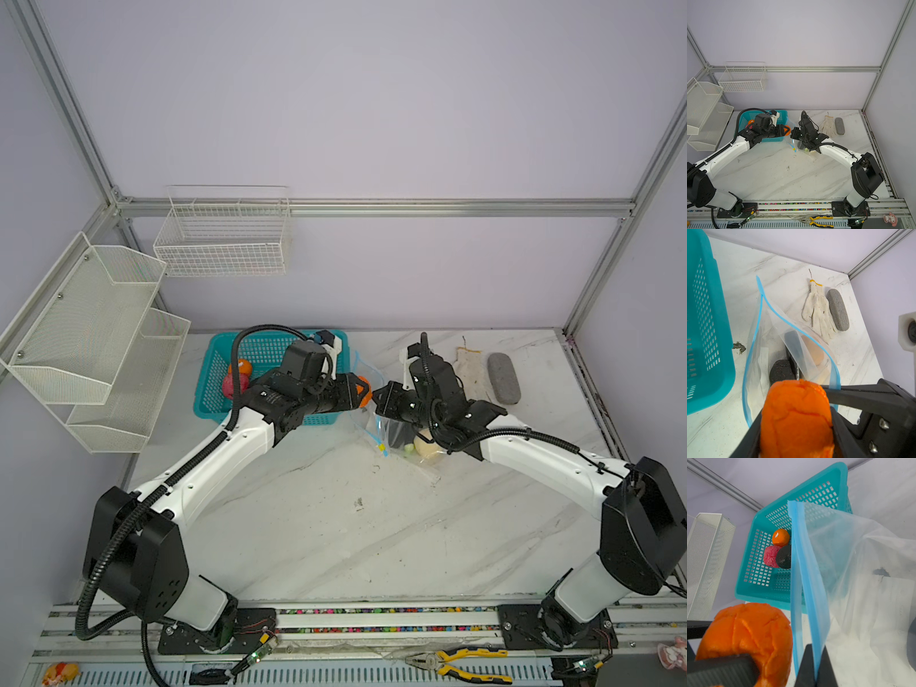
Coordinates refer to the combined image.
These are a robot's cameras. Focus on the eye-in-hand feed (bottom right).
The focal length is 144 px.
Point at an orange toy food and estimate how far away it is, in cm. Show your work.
Position in the image: (749, 635)
Edge pixels: (705, 632), (790, 667)
Size in pixels = √((790 - 705)² + (667 - 632)²) = 92 px
True size ≈ 5.2 cm
Depth = focal length · true size / size in pixels = 144 · 5.2 / 92 = 8.1 cm
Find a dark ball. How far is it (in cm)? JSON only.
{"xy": [784, 557], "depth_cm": 40.5}
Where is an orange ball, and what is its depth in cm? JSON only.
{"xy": [781, 537], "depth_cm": 47.2}
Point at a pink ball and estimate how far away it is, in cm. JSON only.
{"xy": [771, 556], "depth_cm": 44.3}
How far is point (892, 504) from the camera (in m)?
0.289
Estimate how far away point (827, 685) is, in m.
0.062
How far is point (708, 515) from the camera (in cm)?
45.5
